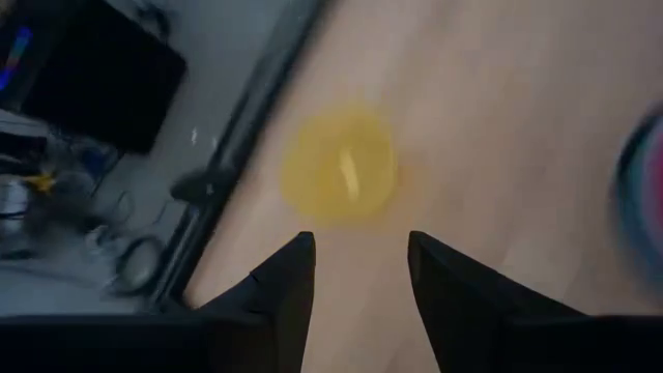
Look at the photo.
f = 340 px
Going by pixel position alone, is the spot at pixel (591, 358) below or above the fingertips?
below
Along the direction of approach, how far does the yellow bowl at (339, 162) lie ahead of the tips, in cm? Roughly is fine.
26 centimetres
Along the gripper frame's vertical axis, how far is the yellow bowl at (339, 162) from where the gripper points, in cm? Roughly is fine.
4 centimetres down
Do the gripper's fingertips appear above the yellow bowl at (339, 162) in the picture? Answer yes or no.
no
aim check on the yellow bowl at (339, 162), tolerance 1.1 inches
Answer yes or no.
no
